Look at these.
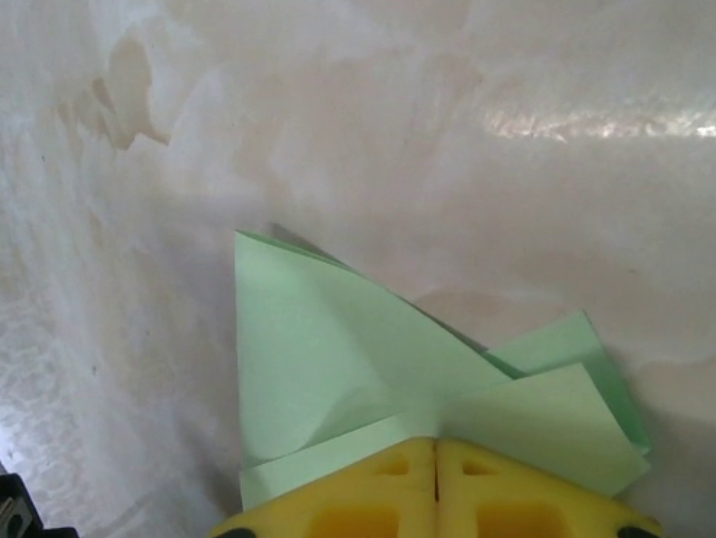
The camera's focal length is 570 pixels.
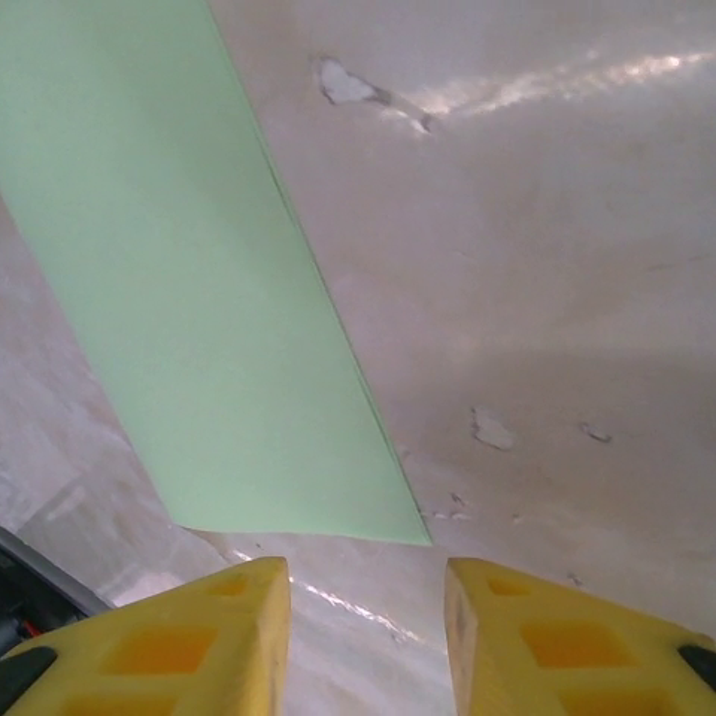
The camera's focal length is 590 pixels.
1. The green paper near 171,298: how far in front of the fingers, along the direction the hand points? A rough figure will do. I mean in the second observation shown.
2 inches
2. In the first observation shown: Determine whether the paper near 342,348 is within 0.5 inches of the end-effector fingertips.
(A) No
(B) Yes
(A)
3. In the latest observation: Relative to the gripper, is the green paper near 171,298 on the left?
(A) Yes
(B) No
(A)
